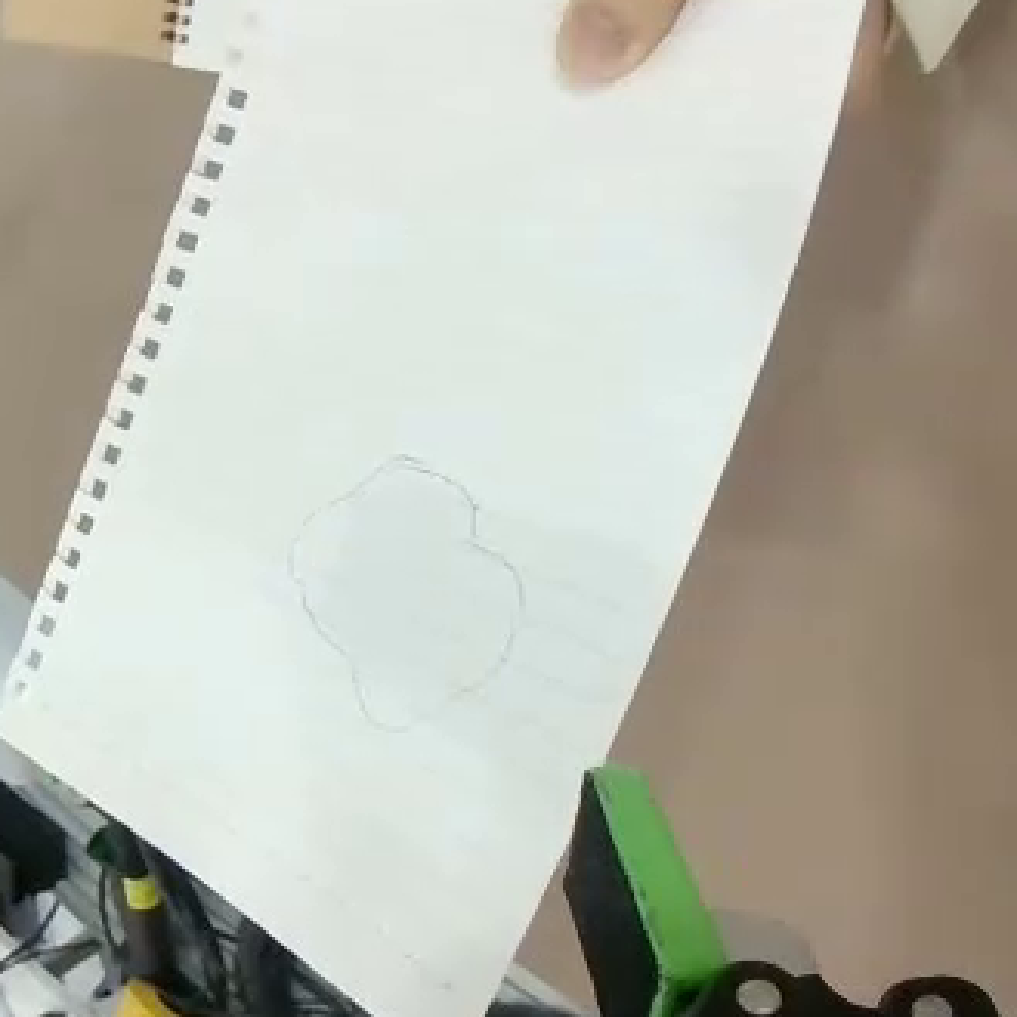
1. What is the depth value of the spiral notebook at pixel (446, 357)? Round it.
Roughly 21 centimetres from the viewpoint.
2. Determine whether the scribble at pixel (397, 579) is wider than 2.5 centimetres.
yes
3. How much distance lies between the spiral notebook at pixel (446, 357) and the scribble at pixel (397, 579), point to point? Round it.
Best guess: 4 centimetres.
